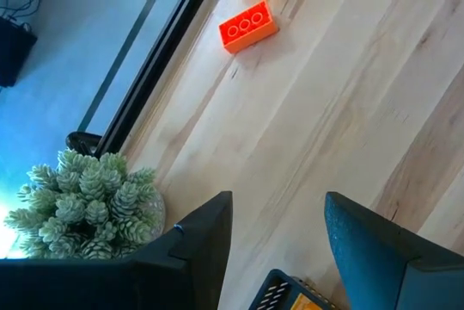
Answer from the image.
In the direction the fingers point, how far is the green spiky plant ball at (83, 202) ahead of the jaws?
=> around 121 mm
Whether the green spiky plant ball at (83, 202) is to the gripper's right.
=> no
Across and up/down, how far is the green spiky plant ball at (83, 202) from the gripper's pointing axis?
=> left: 166 mm and down: 67 mm
